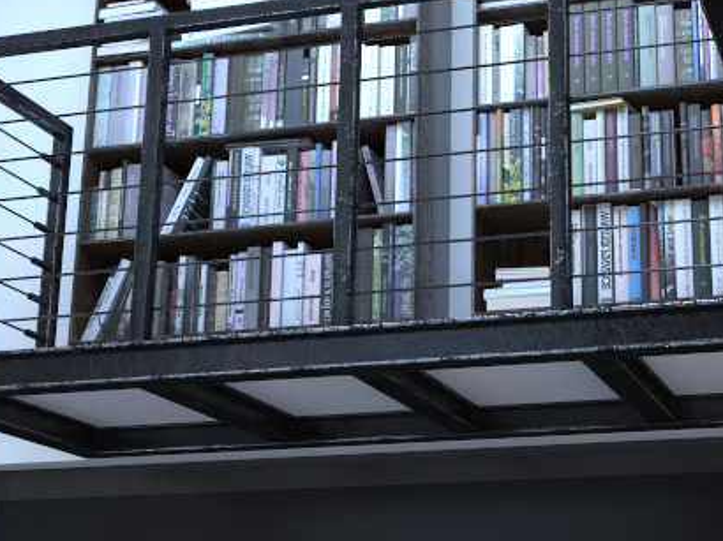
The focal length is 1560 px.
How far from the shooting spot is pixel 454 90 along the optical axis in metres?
4.59

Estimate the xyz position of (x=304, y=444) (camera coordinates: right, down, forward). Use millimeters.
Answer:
(-158, 488, 4400)

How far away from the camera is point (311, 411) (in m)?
4.33

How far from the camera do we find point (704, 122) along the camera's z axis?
4.02m

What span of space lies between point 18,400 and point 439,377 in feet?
3.82

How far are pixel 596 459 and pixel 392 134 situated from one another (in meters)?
1.06

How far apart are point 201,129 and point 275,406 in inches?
33.5

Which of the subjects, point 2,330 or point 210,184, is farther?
point 2,330

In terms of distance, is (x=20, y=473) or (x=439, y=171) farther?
(x=20, y=473)

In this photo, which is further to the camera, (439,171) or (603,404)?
(439,171)

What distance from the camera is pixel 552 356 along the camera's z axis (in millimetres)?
3294

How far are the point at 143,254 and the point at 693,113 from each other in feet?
4.79

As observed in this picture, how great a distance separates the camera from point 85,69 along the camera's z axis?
509 centimetres

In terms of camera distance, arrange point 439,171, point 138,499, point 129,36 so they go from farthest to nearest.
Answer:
point 138,499
point 439,171
point 129,36

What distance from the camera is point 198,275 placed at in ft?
14.5

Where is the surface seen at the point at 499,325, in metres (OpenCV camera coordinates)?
(0.30, 0.12, 3.36)

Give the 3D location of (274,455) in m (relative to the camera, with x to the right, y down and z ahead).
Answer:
(-0.25, 0.54, 4.57)

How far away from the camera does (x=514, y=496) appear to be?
4317mm

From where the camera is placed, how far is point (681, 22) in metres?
4.09

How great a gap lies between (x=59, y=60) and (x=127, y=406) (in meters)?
1.38

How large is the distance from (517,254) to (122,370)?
124 centimetres

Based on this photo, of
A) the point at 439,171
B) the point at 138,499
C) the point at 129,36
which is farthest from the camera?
the point at 138,499

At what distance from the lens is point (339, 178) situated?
11.8ft
